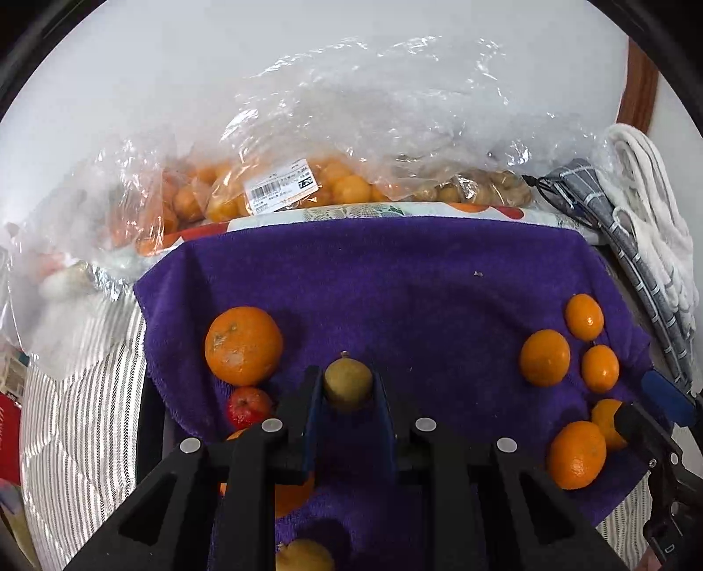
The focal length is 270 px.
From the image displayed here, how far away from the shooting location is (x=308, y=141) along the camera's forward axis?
0.197m

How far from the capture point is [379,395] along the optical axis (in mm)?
102

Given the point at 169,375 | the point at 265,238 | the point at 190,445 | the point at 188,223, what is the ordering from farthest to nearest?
the point at 188,223 > the point at 265,238 > the point at 169,375 > the point at 190,445

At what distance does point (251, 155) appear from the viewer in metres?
0.185

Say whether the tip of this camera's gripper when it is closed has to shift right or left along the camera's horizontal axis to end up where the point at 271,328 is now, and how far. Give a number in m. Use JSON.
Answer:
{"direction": "left", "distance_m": 0.037}

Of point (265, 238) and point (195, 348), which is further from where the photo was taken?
point (265, 238)

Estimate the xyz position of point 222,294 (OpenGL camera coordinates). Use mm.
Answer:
(-77, 6, -154)

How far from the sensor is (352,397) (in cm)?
10.9

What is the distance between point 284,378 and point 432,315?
9.4 cm

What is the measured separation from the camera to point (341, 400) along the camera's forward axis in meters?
0.110

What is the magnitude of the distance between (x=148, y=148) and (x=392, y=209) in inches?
8.74

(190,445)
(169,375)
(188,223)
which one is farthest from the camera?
(188,223)

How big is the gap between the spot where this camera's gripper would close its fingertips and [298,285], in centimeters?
6.5

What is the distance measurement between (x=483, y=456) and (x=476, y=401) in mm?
69

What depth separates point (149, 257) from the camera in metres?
0.157

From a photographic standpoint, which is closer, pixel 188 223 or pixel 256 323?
pixel 256 323

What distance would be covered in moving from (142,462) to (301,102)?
0.893ft

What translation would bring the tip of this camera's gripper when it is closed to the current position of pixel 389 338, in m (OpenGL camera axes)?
(0.024, 0.016, -0.020)

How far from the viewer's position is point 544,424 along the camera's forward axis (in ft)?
0.379

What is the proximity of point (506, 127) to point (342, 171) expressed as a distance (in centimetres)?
16.4

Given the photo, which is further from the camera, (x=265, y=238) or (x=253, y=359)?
(x=265, y=238)

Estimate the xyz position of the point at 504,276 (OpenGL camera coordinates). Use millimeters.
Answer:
(117, 21, -177)

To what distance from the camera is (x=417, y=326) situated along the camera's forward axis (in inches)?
6.11

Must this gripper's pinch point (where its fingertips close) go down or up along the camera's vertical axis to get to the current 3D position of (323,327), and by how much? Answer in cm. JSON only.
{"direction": "up", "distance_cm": 2.2}

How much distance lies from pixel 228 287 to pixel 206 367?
52 mm

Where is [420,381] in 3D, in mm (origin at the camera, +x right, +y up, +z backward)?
(39, -41, -136)

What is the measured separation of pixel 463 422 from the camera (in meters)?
0.122
